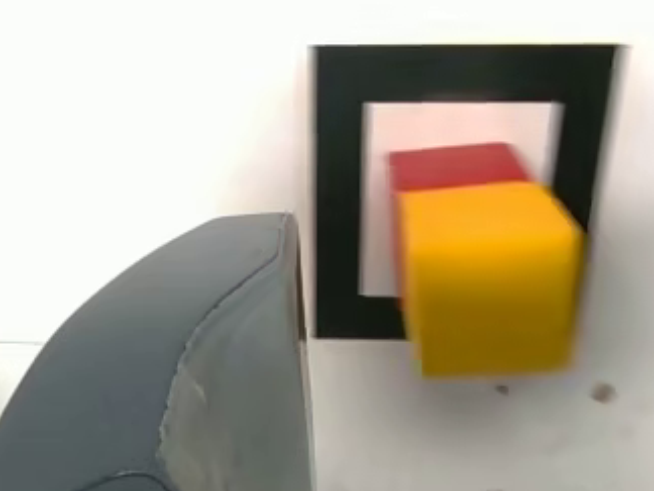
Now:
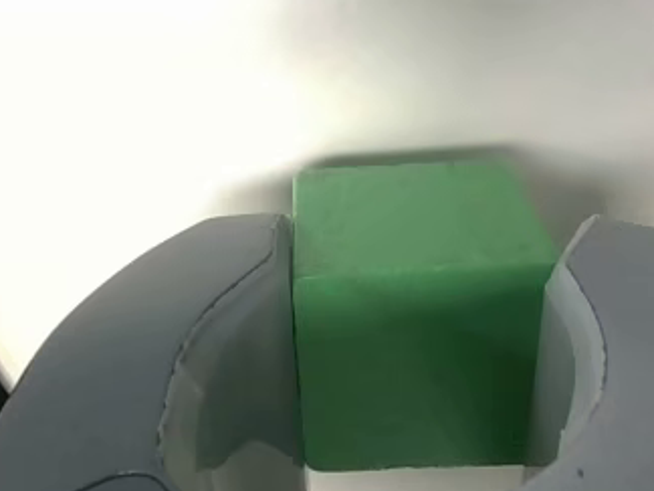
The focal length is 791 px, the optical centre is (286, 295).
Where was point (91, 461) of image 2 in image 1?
on the gripper
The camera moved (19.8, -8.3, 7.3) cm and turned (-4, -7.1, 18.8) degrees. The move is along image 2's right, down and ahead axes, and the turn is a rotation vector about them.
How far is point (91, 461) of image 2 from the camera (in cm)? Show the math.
Same point in image 1: it moves with the camera, so can't triangulate
Estimated depth ≈ 7.7 cm
